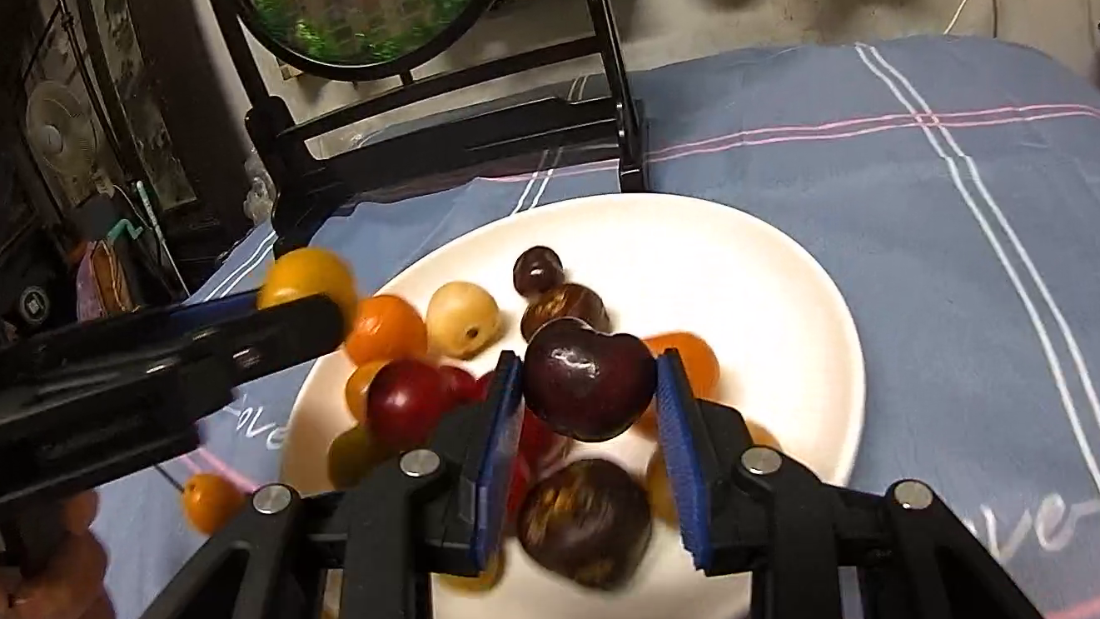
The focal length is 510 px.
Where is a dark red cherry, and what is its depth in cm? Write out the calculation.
Position in the image: (589, 377)
Edge pixels: (572, 439), (601, 332)
Size in the image = sqrt((601 - 572)^2 + (439 - 332)^2) = 111 px
Actual size ≈ 2.7 cm
Depth = focal length * actual size / size in the image = 510 * 2.7 / 111 = 12.4 cm
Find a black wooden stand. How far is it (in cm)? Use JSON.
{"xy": [467, 142], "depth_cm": 42.3}
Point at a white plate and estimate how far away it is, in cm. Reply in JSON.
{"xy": [767, 292], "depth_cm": 22.0}
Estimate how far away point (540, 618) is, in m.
0.14
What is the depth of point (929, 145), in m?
0.28
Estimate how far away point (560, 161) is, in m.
0.44
